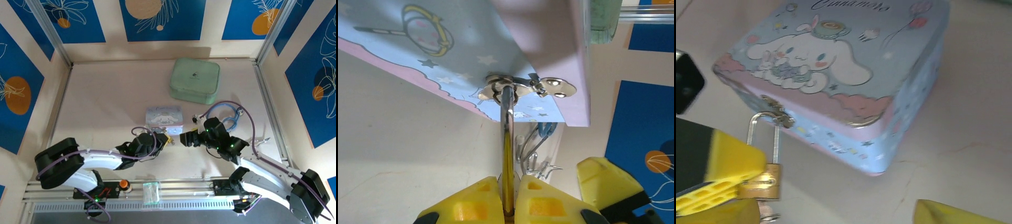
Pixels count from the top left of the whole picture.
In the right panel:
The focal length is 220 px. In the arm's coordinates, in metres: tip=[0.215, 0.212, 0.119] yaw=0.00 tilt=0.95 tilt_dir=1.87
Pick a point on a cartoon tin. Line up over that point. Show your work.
Cartoon tin: pixel (840, 72)
Where the gripper would land: (884, 221)
Gap right in the picture ~ -0.006 m
Gap up in the picture ~ 0.093 m
Picture right, in the arm's axes = (cos(yaw), sin(yaw)) = (cos(0.00), sin(0.00)) = (1.000, 0.000)
Picture up, in the arm's axes = (-sin(yaw), cos(yaw)) = (0.000, 1.000)
Move = gap right * picture right + gap up * picture up = -0.006 * (1.000, 0.000) + 0.093 * (0.000, 1.000) = (-0.006, 0.093) m
Target = tip + move = (0.215, 0.212) + (-0.006, 0.093) = (0.209, 0.305) m
Length of the move = sqrt((-0.006)**2 + 0.093**2) = 0.093 m
Lined up already (within 0.02 m)? 0.093 >= 0.02, so no
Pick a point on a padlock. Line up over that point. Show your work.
Padlock: pixel (765, 185)
Where the gripper would land: (884, 221)
Gap right in the picture ~ -0.067 m
Gap up in the picture ~ 0.021 m
Picture right, in the arm's axes = (cos(yaw), sin(yaw)) = (cos(0.00), sin(0.00)) = (1.000, 0.000)
Picture up, in the arm's axes = (-sin(yaw), cos(yaw)) = (0.000, 1.000)
Move = gap right * picture right + gap up * picture up = -0.067 * (1.000, 0.000) + 0.021 * (0.000, 1.000) = (-0.067, 0.021) m
Target = tip + move = (0.215, 0.212) + (-0.067, 0.021) = (0.148, 0.233) m
Length of the move = sqrt((-0.067)**2 + 0.021**2) = 0.070 m
Lined up already (within 0.02 m)? 0.070 >= 0.02, so no
